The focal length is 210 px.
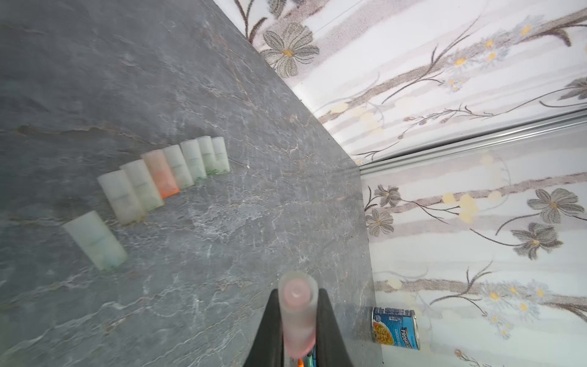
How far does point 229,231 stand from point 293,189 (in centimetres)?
15.2

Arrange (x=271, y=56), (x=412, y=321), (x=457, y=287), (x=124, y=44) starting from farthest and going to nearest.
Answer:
(x=457, y=287) > (x=412, y=321) > (x=271, y=56) > (x=124, y=44)

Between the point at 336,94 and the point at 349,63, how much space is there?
0.082m

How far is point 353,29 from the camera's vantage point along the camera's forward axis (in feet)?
1.188

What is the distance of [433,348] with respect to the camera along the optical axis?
637 mm

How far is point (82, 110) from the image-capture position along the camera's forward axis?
0.140 metres

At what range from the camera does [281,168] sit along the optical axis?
1.102 ft

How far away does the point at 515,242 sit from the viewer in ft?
1.962

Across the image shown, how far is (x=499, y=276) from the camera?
600 mm

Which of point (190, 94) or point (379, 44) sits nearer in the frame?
point (190, 94)

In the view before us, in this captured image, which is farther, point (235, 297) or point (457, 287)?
point (457, 287)

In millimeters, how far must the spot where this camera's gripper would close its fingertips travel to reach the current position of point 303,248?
262

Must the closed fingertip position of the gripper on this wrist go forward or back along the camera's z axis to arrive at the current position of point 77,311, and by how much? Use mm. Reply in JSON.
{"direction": "forward", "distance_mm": 28}

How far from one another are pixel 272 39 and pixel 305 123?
158 mm

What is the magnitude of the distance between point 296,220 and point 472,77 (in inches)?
20.46

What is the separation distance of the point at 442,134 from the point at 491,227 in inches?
12.13

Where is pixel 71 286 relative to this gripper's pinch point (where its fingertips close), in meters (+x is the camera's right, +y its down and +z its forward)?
(-0.135, 0.008, 0.028)

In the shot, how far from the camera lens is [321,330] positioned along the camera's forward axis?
6.8cm

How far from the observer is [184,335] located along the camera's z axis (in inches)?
6.62

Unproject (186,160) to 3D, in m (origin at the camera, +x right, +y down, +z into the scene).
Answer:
(-0.104, -0.018, 0.187)

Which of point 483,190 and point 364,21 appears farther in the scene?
point 483,190

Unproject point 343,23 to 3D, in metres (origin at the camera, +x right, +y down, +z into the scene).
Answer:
(0.074, -0.253, 0.352)

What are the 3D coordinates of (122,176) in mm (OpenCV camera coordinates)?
(-123, -3, 141)

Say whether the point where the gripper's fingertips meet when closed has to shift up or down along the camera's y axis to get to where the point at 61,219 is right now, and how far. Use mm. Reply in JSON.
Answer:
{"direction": "up", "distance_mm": 30}

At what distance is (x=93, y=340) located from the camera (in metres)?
0.125

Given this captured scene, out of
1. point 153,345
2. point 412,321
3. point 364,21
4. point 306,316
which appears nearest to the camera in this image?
point 306,316

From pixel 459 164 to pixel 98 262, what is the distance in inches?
35.60
